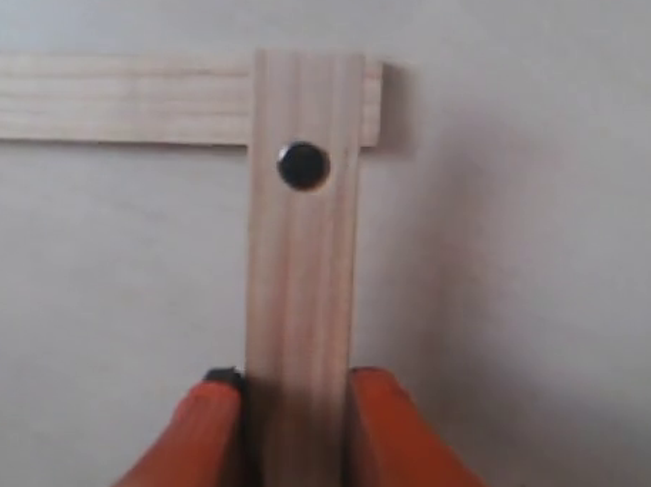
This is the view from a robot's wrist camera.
the spot at pixel (299, 365) camera depth	10.4 cm.
the spot at pixel (89, 37) to the spot at pixel (194, 275) dist	5.2 cm.
sensor-to-spot at pixel (517, 286) distance	13.9 cm.
